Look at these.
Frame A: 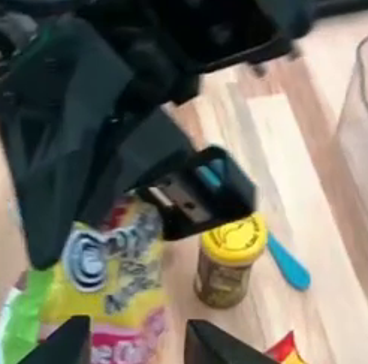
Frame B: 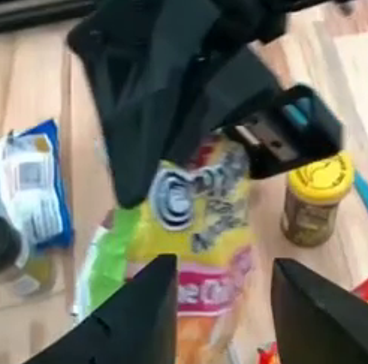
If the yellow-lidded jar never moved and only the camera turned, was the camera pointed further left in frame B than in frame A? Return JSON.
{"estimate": "yes"}
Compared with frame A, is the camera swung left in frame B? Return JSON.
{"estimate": "yes"}
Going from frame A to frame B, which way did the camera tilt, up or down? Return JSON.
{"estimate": "down"}
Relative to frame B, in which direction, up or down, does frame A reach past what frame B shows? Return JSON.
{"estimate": "up"}
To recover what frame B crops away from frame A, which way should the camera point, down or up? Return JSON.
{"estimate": "up"}
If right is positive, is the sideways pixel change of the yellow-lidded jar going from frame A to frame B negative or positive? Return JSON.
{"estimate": "positive"}
